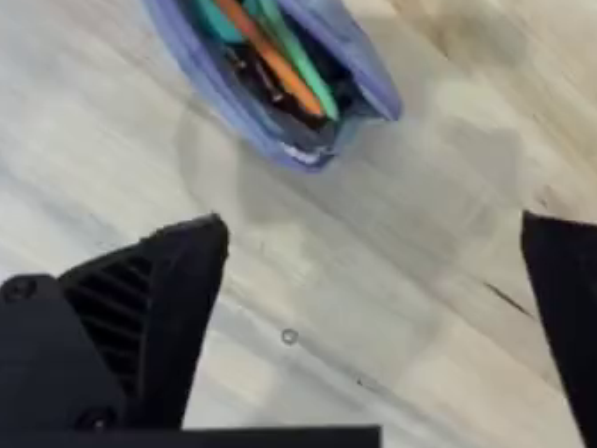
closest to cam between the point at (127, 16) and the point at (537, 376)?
The point at (127, 16).
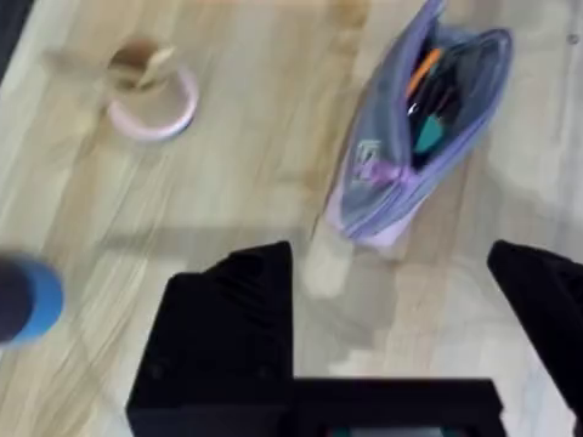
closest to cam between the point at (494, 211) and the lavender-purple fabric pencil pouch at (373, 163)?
The lavender-purple fabric pencil pouch at (373, 163).
